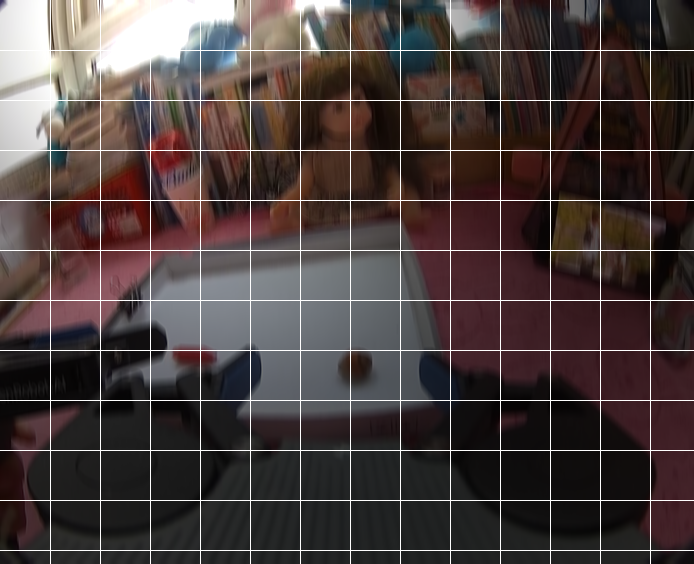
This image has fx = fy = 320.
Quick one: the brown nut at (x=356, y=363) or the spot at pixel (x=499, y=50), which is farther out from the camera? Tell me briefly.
The spot at pixel (x=499, y=50).
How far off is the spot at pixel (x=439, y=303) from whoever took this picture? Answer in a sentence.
I'd say 0.273 m.
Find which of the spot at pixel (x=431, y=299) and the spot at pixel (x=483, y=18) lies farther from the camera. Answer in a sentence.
The spot at pixel (x=483, y=18), it's more distant.
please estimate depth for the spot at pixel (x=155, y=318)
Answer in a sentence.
The spot at pixel (x=155, y=318) sits about 0.313 m away.
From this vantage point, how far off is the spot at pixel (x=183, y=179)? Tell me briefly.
0.454 m or so.
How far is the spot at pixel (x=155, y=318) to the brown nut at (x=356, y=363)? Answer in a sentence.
It's about 0.238 m.
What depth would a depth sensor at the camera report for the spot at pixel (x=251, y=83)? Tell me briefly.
About 0.462 m from the camera.
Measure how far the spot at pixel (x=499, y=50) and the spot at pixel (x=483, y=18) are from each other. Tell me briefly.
roughly 0.094 m
